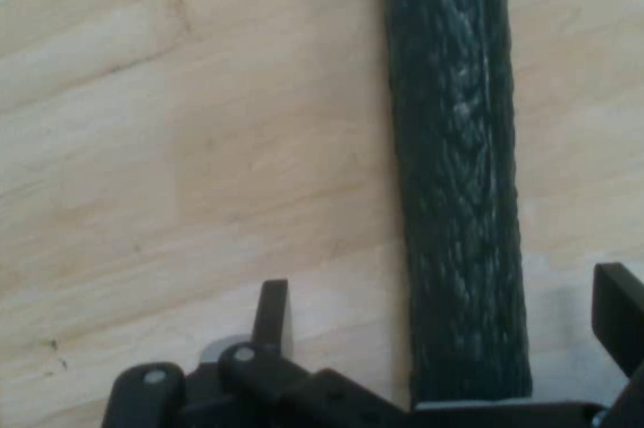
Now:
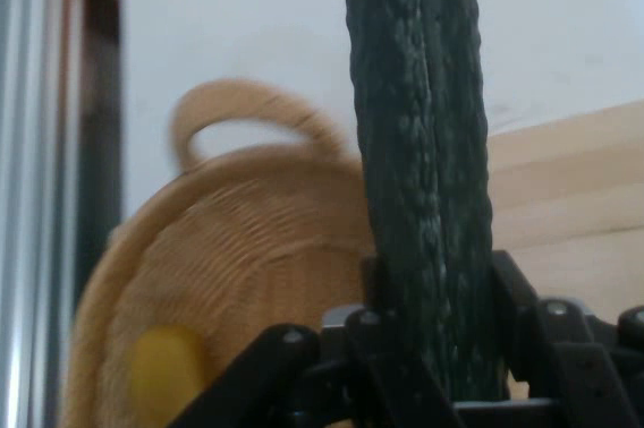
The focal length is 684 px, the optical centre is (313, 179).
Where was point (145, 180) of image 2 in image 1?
out of view
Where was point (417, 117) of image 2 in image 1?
moved
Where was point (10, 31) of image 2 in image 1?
out of view
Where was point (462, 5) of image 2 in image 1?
moved
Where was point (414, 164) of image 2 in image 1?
moved
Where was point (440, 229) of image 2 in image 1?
moved
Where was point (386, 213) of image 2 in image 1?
moved
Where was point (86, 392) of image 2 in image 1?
out of view
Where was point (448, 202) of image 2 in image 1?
moved
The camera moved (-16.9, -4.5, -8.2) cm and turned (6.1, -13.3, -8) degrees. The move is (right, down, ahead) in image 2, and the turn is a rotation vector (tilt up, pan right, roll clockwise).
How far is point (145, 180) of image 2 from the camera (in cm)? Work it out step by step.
In image 1: out of view, so can't triangulate
Depth by eye ≈ 51.4 cm
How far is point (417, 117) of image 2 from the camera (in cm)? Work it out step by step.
In image 1: it moved, so can't triangulate
Depth by eye ≈ 16.4 cm
